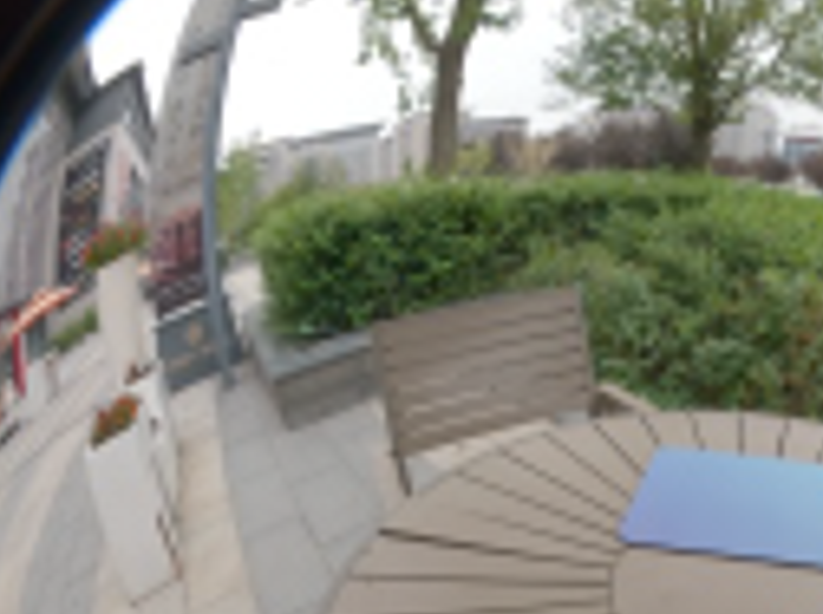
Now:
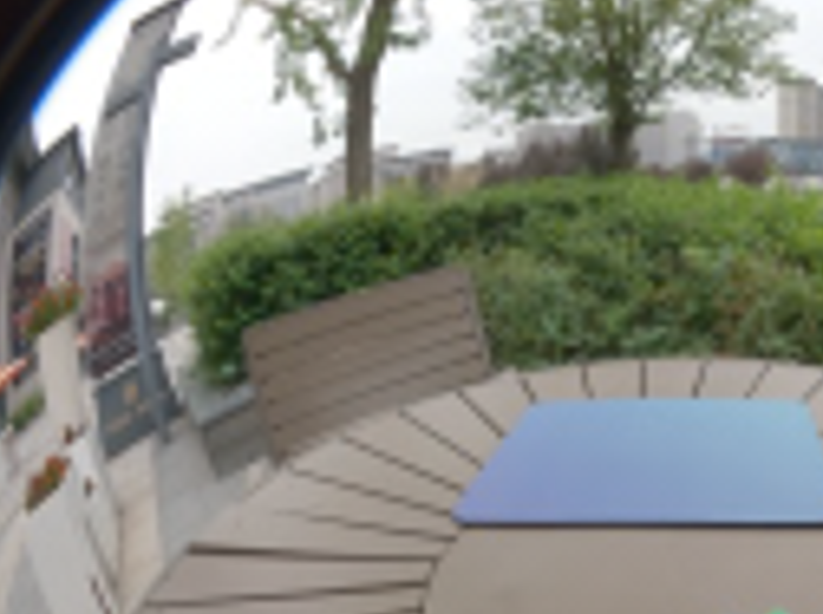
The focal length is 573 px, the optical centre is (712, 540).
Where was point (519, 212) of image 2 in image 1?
[601, 205]
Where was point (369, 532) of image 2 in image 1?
[553, 539]
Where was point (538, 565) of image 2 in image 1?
[683, 578]
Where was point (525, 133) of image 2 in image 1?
[606, 118]
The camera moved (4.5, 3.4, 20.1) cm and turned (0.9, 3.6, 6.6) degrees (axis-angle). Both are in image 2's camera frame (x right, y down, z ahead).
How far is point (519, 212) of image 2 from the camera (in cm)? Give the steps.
In image 1: (601, 205)
Lens distortion: too large to triangulate
Depth ≈ 315.8 cm
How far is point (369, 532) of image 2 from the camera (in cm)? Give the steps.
In image 1: (553, 539)
Lens distortion: too large to triangulate
Depth ≈ 34.1 cm
